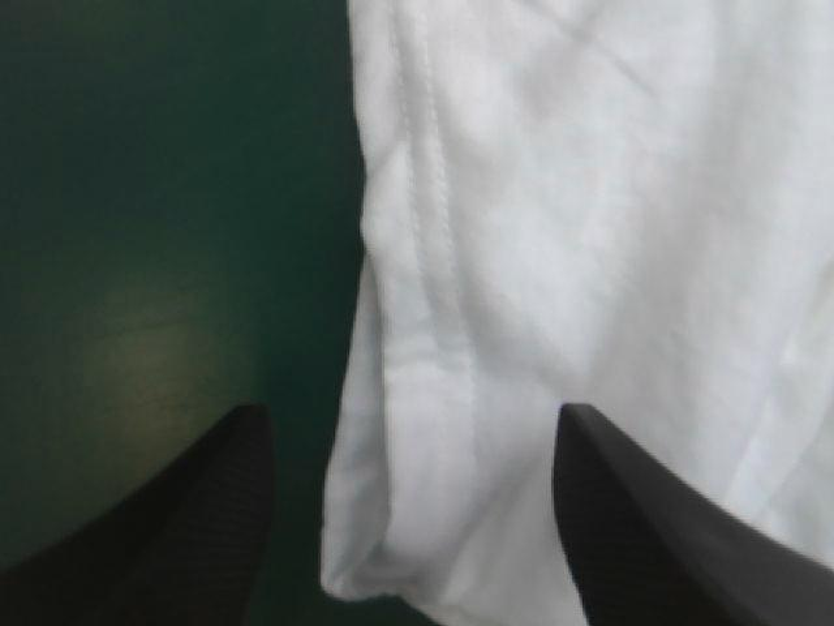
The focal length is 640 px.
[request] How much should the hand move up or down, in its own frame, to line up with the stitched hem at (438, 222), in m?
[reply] It's 0.039 m up.
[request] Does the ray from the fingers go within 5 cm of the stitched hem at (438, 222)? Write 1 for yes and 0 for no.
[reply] 1
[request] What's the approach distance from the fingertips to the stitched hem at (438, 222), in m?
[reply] 0.016 m more.
